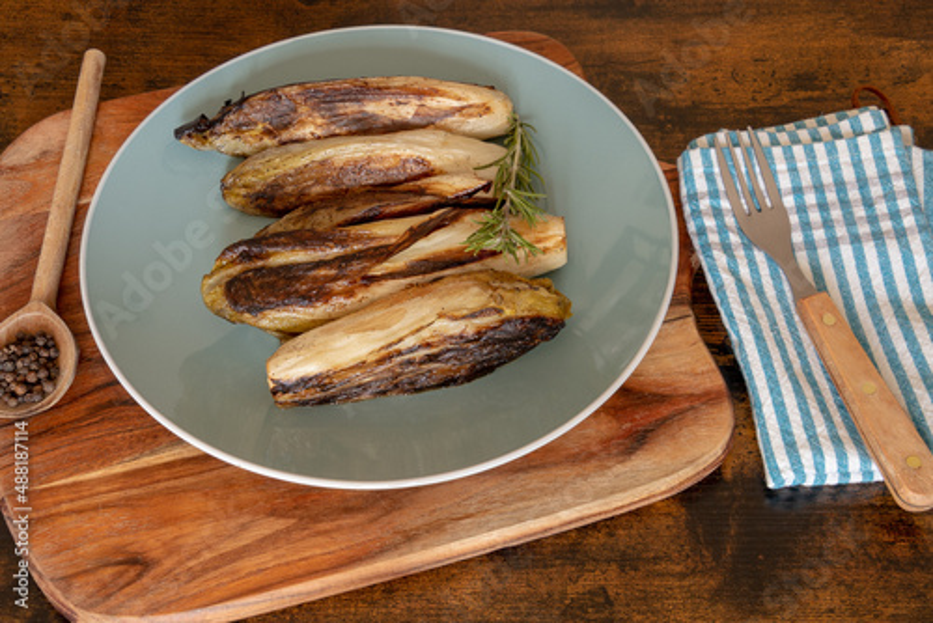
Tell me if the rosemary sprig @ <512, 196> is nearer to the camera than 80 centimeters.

Yes.

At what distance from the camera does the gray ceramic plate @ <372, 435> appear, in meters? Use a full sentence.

The gray ceramic plate @ <372, 435> appears at a camera distance of 0.50 meters.

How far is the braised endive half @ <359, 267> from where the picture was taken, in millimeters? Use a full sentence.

The camera is separated from the braised endive half @ <359, 267> by 508 millimeters.

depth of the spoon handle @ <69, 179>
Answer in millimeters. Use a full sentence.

The spoon handle @ <69, 179> appears at a camera distance of 580 millimeters.

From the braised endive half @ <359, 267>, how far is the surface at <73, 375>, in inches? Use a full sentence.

The direct distance between the braised endive half @ <359, 267> and the surface at <73, 375> works out to 6 inches.

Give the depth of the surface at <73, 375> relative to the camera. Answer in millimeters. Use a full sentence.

The surface at <73, 375> appears at a camera distance of 534 millimeters.

